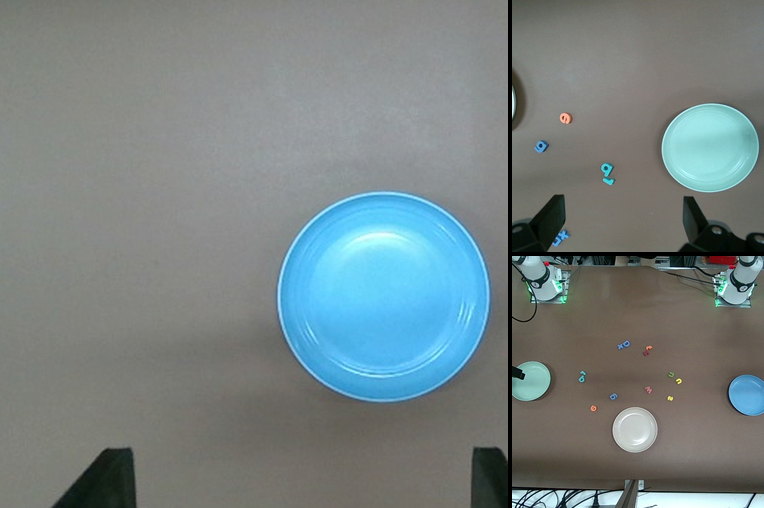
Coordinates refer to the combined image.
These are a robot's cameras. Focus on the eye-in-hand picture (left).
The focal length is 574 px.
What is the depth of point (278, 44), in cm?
54.1
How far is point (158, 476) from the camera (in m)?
0.563
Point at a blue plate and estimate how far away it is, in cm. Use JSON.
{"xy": [383, 296], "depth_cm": 55.1}
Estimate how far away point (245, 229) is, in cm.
55.1
